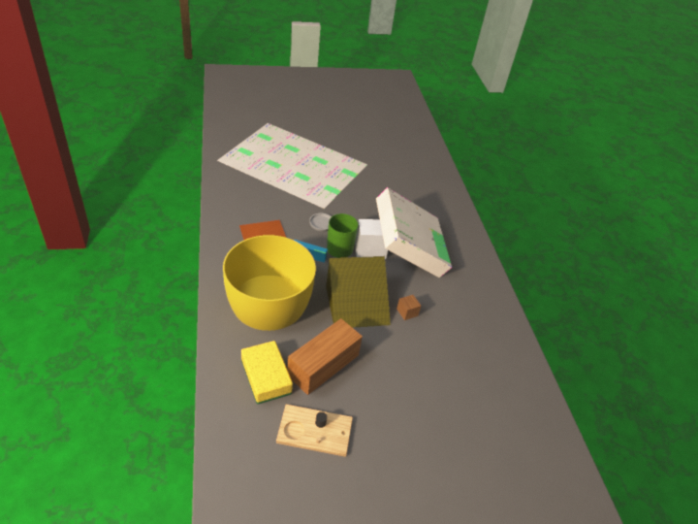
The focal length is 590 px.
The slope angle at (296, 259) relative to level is 85 degrees.
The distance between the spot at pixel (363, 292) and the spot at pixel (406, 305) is 0.08 m.
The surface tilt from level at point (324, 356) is 1 degree.
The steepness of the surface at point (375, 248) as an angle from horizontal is 90 degrees.
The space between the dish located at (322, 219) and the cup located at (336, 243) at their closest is 0.03 m.
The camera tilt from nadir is 46 degrees.
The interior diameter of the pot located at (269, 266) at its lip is 0.16 m.
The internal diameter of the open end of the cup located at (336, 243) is 0.06 m.
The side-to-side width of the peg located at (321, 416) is 0.02 m.
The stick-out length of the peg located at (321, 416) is 0.02 m.
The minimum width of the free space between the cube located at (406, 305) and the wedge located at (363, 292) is 0.02 m.
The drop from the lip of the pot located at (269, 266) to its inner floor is 0.09 m.
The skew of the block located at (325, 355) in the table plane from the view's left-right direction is 46 degrees.
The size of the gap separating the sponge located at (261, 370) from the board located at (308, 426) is 0.02 m.
